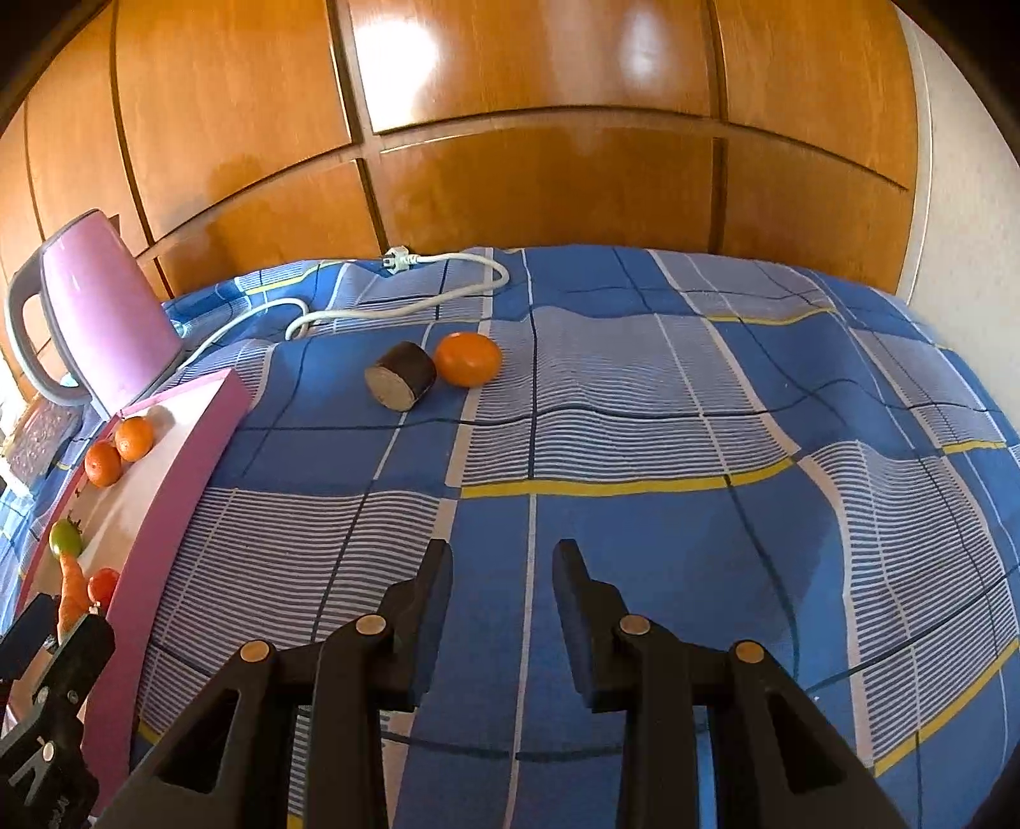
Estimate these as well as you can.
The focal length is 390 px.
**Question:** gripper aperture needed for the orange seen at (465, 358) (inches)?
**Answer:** 1.6 inches

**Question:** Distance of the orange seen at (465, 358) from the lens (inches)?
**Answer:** 8.7 inches

